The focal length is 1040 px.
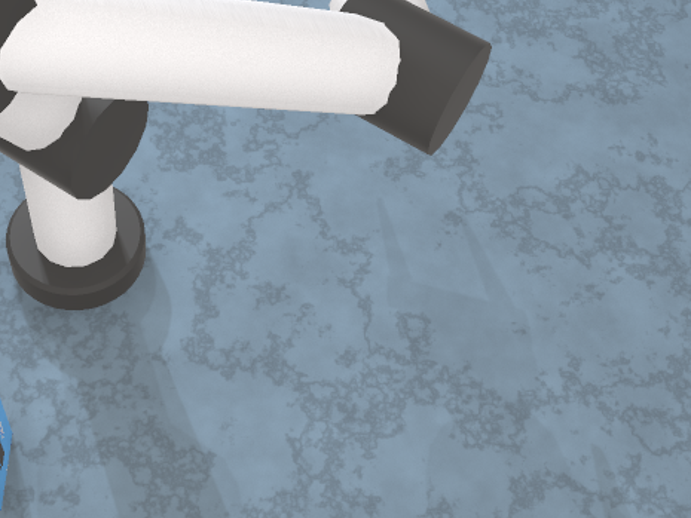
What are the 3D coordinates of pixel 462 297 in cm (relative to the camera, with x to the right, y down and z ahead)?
(10.4, 3.4, 93.4)

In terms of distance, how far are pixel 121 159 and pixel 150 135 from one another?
228 millimetres

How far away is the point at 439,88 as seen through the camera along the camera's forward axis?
0.695 metres

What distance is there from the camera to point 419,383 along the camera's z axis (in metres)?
0.884

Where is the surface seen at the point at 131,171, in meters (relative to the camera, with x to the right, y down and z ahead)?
(-0.199, -0.082, 0.955)

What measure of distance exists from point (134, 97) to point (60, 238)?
0.241 metres

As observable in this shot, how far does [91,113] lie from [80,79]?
11.0 cm

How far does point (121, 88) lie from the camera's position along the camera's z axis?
0.600 metres

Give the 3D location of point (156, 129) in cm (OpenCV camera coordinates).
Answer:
(-18.1, -12.4, 98.3)

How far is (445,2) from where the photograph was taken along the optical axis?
112.3 centimetres

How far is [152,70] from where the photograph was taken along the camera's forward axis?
599 mm

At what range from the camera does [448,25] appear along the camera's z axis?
0.719 metres

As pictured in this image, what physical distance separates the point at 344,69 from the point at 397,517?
36.0 centimetres

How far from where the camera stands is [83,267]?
33.71 inches

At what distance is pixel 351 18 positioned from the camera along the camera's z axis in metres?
0.691

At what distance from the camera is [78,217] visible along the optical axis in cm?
79.4
